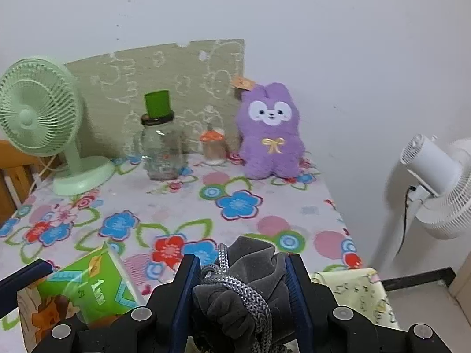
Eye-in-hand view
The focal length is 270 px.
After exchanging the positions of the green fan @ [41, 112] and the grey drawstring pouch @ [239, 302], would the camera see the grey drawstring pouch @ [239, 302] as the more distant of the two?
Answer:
yes
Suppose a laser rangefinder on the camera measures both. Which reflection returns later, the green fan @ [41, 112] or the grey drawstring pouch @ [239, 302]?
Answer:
the green fan
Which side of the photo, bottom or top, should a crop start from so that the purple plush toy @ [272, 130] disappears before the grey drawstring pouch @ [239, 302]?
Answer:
top
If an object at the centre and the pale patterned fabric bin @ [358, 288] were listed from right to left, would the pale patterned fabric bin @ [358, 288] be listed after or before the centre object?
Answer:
before
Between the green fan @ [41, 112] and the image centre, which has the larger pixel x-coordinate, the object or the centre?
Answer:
the centre
